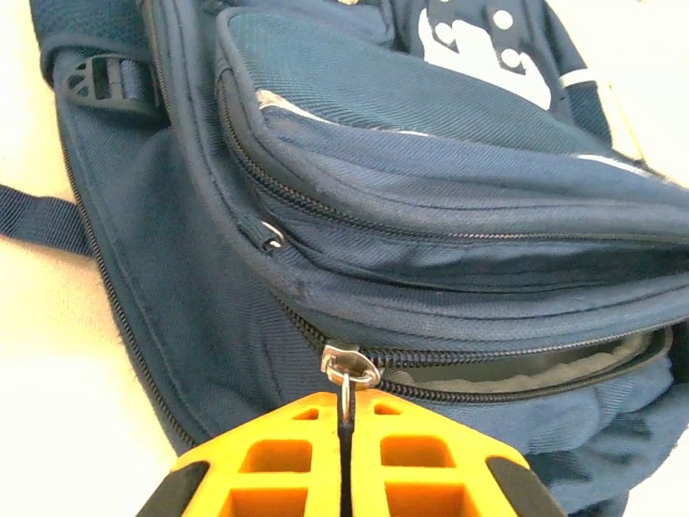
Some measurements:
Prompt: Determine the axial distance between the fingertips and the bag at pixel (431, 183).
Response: 3.8 cm

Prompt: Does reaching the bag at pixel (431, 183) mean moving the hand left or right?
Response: right

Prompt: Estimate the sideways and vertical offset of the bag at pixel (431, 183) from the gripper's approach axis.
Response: 2.3 cm right and 4.1 cm up

